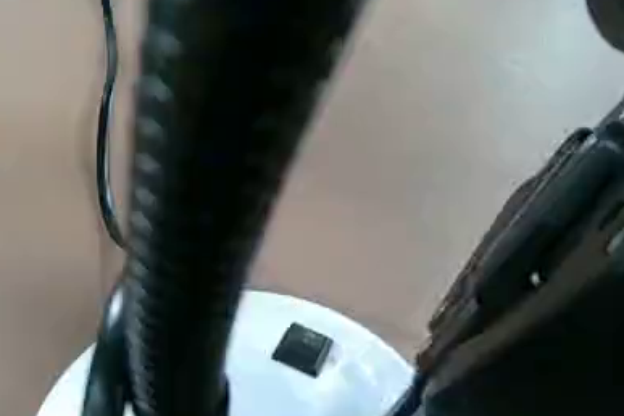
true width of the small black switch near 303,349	0.7 in.
